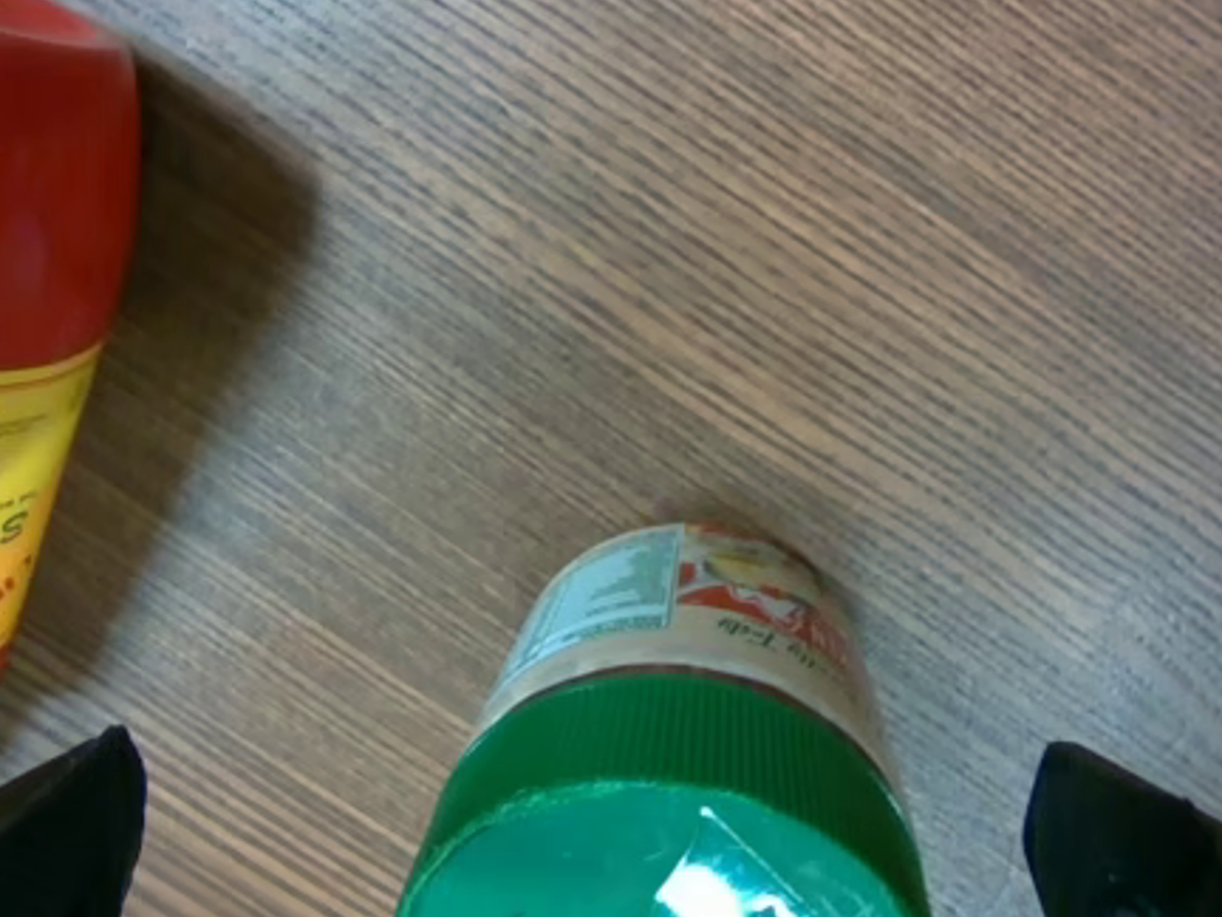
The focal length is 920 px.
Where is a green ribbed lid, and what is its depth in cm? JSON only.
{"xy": [671, 830], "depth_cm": 10.0}
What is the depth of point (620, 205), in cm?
16.3
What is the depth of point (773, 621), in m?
0.140
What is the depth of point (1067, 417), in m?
0.162
